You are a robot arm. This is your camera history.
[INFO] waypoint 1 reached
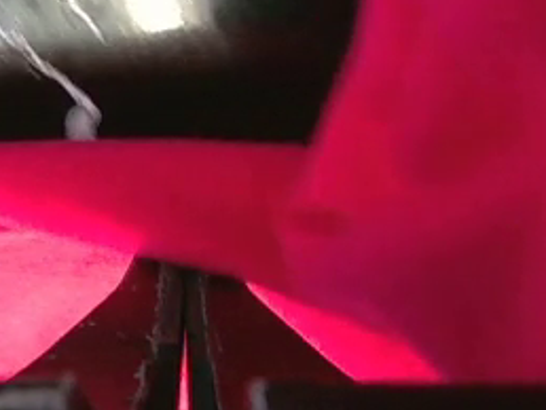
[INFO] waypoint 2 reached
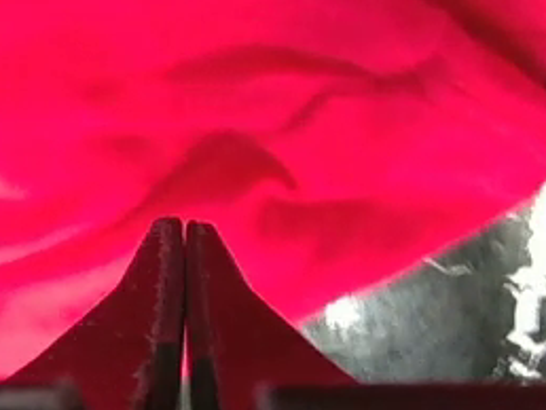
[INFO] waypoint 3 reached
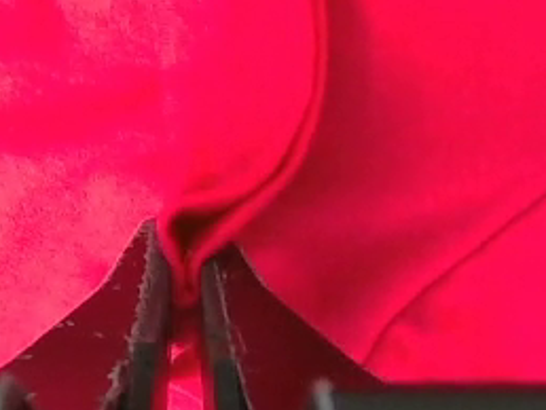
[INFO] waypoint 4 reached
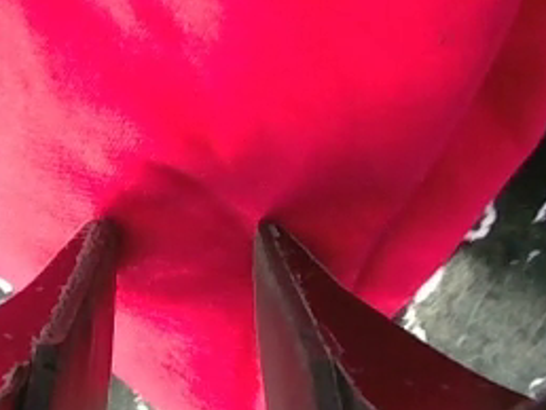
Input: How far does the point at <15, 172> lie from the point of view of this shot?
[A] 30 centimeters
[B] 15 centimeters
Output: [B] 15 centimeters
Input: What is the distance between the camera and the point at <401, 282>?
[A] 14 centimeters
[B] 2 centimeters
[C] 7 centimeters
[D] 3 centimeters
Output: [A] 14 centimeters
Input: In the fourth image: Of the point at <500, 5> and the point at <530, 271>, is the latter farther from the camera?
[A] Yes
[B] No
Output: [A] Yes
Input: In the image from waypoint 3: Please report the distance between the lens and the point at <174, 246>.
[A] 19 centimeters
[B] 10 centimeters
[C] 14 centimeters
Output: [C] 14 centimeters
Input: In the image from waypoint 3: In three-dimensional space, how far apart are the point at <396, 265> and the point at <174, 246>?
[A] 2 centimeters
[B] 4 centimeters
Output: [B] 4 centimeters
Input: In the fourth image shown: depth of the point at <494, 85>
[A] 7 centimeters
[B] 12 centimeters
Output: [B] 12 centimeters
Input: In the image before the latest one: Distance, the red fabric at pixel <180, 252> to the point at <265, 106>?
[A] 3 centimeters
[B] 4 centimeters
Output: [A] 3 centimeters
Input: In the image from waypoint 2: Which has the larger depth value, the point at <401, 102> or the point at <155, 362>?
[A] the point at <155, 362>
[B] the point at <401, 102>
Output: [B] the point at <401, 102>
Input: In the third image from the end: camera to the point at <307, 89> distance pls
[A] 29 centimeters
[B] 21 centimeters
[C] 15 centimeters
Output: [C] 15 centimeters
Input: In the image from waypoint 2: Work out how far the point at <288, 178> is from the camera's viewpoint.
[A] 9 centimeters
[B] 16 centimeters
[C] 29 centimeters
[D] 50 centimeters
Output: [B] 16 centimeters
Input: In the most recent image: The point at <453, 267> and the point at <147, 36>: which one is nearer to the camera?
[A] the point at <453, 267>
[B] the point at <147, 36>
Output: [B] the point at <147, 36>
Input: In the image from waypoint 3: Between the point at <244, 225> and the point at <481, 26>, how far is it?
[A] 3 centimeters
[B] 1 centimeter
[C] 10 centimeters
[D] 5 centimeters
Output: [D] 5 centimeters
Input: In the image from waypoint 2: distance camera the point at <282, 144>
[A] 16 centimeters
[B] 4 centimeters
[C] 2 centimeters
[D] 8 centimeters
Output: [A] 16 centimeters
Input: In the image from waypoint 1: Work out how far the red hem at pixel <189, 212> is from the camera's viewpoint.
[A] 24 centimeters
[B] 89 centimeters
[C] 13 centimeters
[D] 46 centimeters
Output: [C] 13 centimeters
